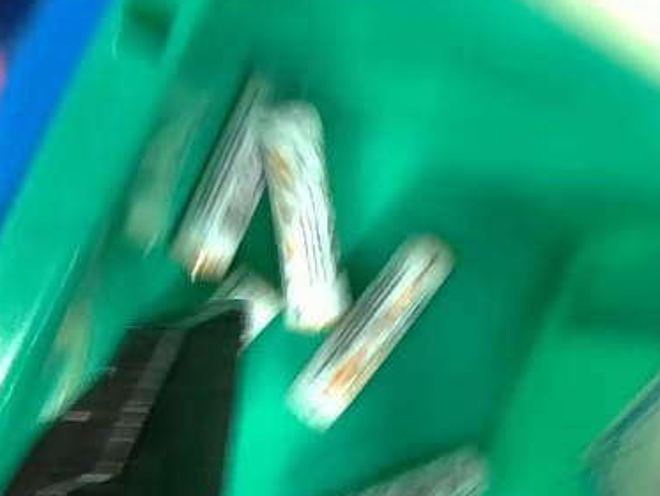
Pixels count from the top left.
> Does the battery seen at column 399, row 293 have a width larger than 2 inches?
No.
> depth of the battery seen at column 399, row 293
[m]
About 0.204 metres from the camera.
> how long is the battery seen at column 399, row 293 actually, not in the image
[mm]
About 66 millimetres.
